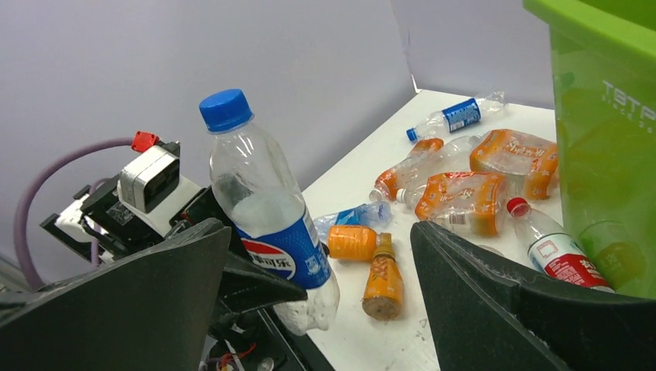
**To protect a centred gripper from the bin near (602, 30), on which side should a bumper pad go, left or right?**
right

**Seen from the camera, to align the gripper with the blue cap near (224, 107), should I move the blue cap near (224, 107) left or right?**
right

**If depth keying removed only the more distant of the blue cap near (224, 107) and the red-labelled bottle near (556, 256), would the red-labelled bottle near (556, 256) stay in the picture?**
no

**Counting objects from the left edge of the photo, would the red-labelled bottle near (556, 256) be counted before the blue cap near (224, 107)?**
no

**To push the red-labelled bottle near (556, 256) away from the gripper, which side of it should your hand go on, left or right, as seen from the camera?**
left

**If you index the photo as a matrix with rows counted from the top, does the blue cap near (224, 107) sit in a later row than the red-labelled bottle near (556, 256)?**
no

